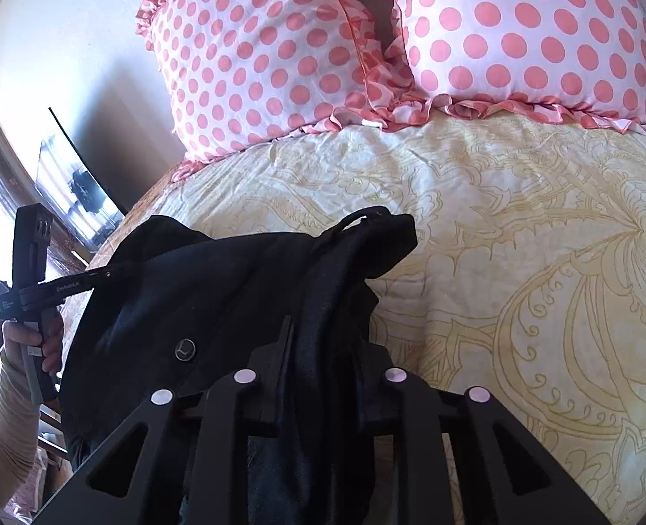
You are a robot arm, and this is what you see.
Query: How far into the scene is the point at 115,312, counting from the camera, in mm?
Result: approx. 207 millimetres
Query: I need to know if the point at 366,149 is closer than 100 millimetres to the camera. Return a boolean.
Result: false
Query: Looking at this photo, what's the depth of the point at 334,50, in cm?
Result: approx. 27.6 centimetres
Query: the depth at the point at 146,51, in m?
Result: approx. 0.421 metres
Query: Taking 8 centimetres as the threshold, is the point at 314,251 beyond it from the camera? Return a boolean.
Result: true
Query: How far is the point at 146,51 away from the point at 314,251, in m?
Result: approx. 0.720 metres
